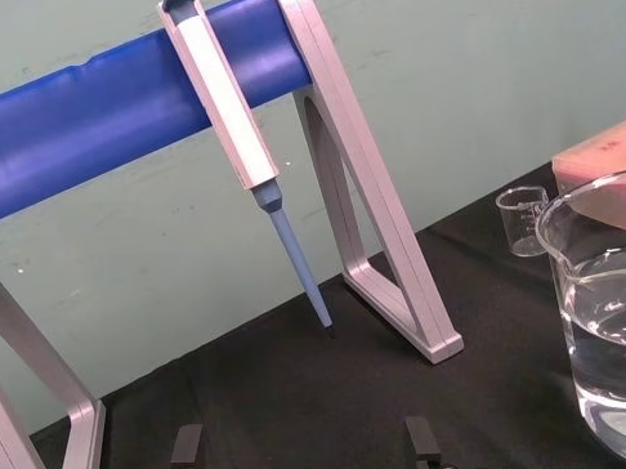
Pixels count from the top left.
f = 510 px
The additional distance from the camera to the spot at pixel (x=155, y=437), beyond the spot at pixel (x=348, y=139), is 0.055 m.
The additional distance from the camera to the spot at pixel (x=349, y=27), beyond the spot at pixel (x=353, y=345), is 0.342 m.
The additional distance from the camera to the spot at pixel (x=303, y=159), beyond the spot at pixel (x=219, y=39), is 0.472 m.
The distance separating the spot at pixel (x=303, y=159) and the spot at pixel (x=348, y=139) is roughly 0.450 m.
Taking depth into account, the spot at pixel (x=155, y=437) and the spot at pixel (x=219, y=39) are 0.309 m apart.
The estimated depth of the spot at pixel (x=361, y=57) from the camera is 0.782 m.
The straight-line distance between the spot at pixel (x=353, y=345) and the spot at pixel (x=361, y=57) is 0.512 m.
